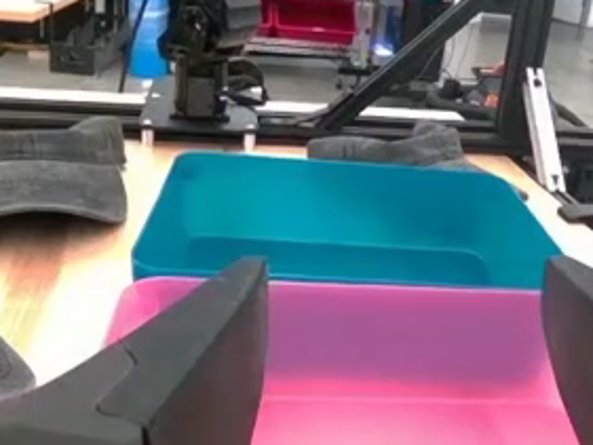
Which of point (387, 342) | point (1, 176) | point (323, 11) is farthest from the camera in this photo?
point (323, 11)

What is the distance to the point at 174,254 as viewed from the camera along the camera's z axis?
47.9 cm

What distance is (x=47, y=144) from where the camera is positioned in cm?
60.1

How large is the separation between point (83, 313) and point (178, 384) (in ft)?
1.336

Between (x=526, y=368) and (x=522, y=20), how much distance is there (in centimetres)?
50.7

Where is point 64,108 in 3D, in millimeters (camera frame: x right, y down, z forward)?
(-273, -136, 820)

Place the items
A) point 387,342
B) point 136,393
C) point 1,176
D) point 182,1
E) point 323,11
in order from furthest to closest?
point 323,11
point 182,1
point 1,176
point 387,342
point 136,393

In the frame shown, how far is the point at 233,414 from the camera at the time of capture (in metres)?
0.088

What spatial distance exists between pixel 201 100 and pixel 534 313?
50.0 cm

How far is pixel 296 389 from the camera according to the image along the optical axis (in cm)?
39.1

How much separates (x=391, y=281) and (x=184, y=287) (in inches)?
7.79

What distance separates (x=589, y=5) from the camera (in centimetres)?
447.3

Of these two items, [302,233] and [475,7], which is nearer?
[302,233]

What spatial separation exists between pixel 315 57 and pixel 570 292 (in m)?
4.272

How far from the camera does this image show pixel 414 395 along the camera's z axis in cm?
39.3

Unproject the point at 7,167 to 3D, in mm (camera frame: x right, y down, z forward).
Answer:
(-228, -44, 555)

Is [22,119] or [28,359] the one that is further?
[22,119]

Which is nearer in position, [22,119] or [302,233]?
[302,233]

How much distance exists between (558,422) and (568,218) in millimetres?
318

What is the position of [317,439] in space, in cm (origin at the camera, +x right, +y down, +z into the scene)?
(1.2, 11.2, 36.2)

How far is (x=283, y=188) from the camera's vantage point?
1.777 ft

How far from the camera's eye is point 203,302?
88 mm

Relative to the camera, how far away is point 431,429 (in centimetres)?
37.5
